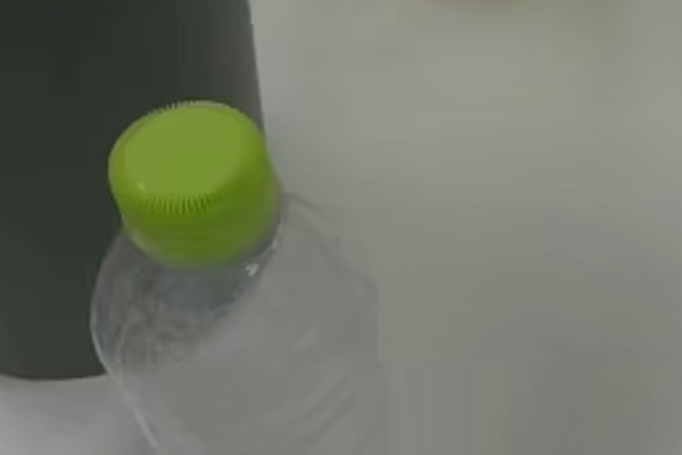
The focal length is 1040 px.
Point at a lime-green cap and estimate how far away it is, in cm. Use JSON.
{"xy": [181, 183], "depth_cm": 19.5}
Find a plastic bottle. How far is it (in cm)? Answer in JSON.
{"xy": [252, 358], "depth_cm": 22.8}
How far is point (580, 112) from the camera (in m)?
0.499
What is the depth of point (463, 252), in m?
0.451
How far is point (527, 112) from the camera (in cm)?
49.8
